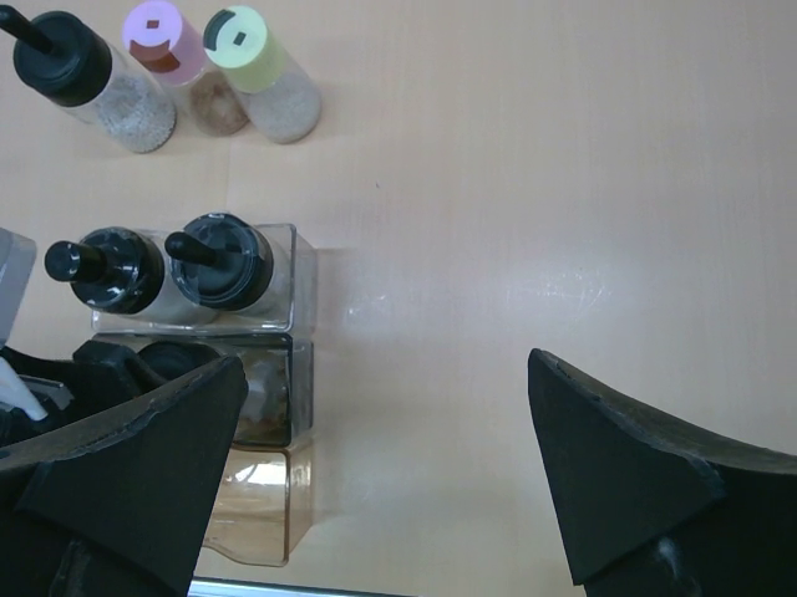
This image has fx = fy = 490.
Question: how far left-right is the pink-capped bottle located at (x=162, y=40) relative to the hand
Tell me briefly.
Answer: Around 6.3 inches left.

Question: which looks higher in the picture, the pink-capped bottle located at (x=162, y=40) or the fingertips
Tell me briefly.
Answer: In the picture, the pink-capped bottle located at (x=162, y=40) appears higher than the fingertips.

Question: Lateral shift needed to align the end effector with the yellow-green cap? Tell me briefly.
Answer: Maybe 4.0 inches left.

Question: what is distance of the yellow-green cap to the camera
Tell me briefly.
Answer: Roughly 13.1 inches.

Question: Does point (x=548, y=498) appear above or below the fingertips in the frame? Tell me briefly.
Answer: Point (x=548, y=498) appears below the fingertips in the frame.

